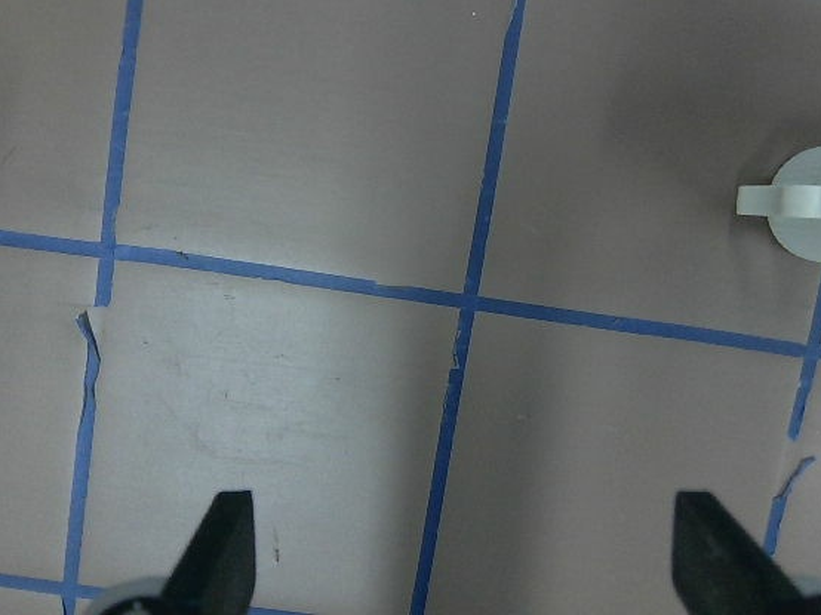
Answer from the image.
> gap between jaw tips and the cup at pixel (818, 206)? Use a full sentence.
From the fingertips, the distance to the cup at pixel (818, 206) comes to 31.8 cm.
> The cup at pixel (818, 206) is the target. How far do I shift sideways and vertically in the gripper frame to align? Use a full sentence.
The gripper should go 21.3 cm to the right and 6.3 cm up.
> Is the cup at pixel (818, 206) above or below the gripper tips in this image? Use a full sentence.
In the image, the cup at pixel (818, 206) is above the gripper tips.
